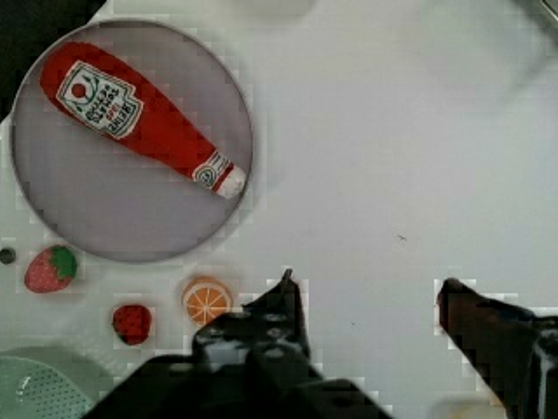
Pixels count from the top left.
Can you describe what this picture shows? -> Seen from above, a white surface holds a round plate with a red bottle-shaped item on it, some small fruit-like pieces, part of a pale green item with holes, and the dark fingers of a gripper.
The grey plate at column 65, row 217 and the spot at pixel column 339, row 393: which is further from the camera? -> grey plate at column 65, row 217
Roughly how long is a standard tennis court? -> A standard tennis court is about 23.8 metres, or 78 feet, long.
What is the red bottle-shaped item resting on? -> It is resting on the round greyish plate.
